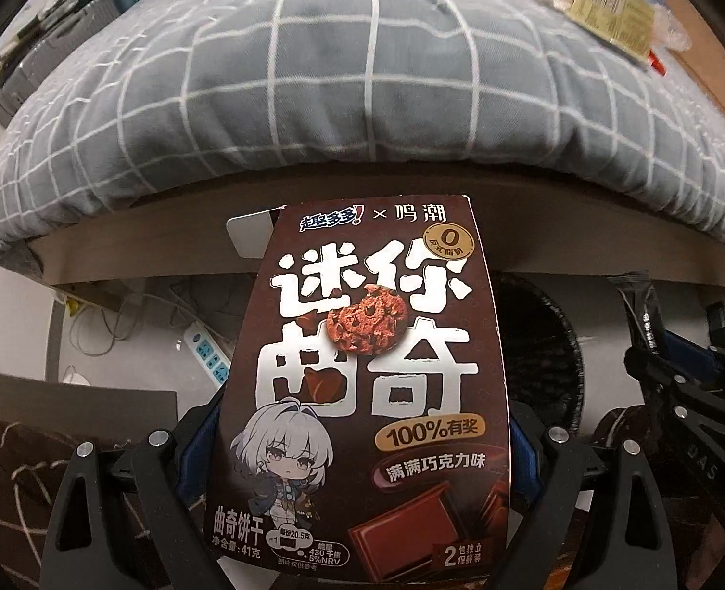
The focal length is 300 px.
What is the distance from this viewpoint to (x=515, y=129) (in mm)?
113

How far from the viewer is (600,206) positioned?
183mm

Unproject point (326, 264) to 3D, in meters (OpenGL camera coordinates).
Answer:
(-0.014, 0.012, -0.112)

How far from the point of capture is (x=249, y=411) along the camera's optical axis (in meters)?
0.083

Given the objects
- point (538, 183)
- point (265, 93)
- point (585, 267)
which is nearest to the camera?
point (265, 93)

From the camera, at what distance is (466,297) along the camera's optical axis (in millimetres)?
97

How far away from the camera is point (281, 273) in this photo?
11.3 cm

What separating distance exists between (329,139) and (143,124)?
0.107 m

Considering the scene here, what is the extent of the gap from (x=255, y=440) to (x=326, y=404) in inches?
0.98

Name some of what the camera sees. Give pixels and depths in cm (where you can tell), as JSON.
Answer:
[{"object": "bin", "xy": [547, 348], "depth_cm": 34.2}, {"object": "sachet", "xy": [641, 310]}, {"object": "brown cookie box", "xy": [364, 368], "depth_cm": 8.8}, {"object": "grey checked quilt", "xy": [311, 88], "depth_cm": 11.1}, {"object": "white power strip", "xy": [208, 359], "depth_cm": 53.6}]

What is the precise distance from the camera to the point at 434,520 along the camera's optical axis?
0.060 metres

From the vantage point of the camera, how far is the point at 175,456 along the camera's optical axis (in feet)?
0.205

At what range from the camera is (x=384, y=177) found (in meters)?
0.182

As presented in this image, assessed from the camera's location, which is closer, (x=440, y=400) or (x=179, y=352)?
(x=440, y=400)

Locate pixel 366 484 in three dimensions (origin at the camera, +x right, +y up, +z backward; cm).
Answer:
(0.1, -5.1, -6.8)

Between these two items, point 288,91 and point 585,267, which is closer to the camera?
point 288,91

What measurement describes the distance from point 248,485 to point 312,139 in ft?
0.476

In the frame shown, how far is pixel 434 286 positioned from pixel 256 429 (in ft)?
0.246
